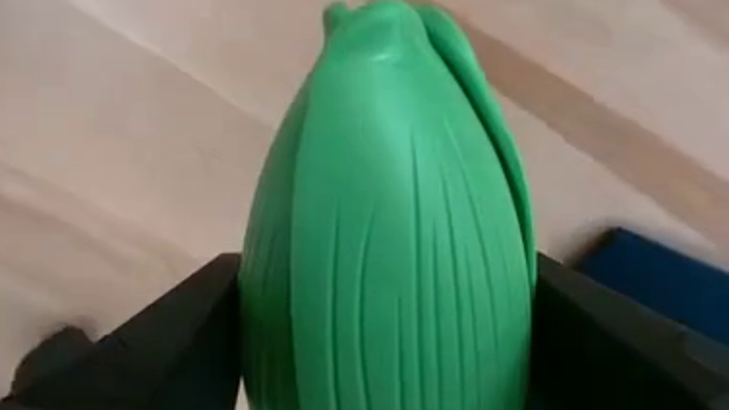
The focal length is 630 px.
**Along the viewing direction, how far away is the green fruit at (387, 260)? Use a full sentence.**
The camera depth at the green fruit at (387, 260) is 8 centimeters.

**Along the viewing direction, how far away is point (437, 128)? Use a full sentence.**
The camera depth at point (437, 128) is 8 centimeters.

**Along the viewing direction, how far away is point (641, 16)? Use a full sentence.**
The camera depth at point (641, 16) is 17 centimeters.

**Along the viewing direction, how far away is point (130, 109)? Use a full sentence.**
The camera depth at point (130, 109) is 18 centimeters.

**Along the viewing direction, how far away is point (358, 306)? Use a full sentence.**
The camera depth at point (358, 306) is 8 centimeters.

